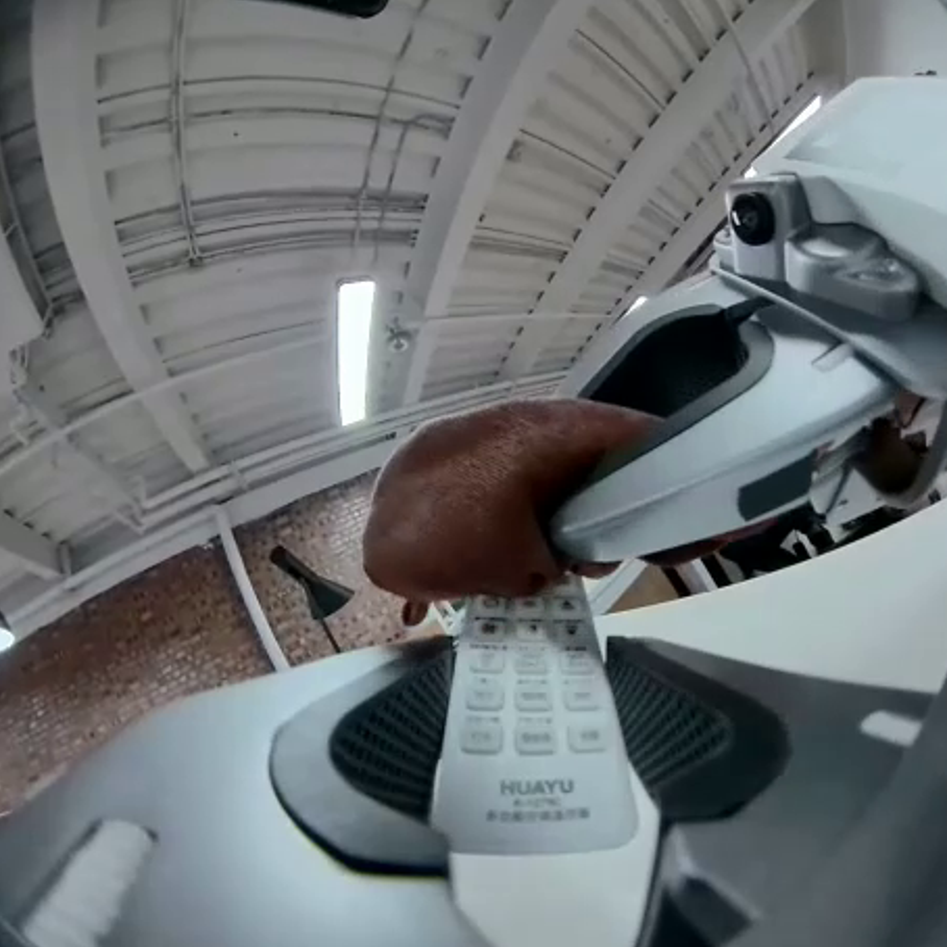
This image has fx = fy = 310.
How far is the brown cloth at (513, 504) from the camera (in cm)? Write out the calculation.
Physical size ≈ 5.5 cm
Edge pixels: (490, 406), (535, 591)
Apparent size = √((535 − 490)² + (591 − 406)²) = 190 px
Depth = focal length × physical size ÷ apparent size = 310 × 5.5 ÷ 190 = 9.0 cm
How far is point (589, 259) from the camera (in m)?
2.610
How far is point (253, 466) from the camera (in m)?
2.148
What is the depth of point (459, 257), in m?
1.773
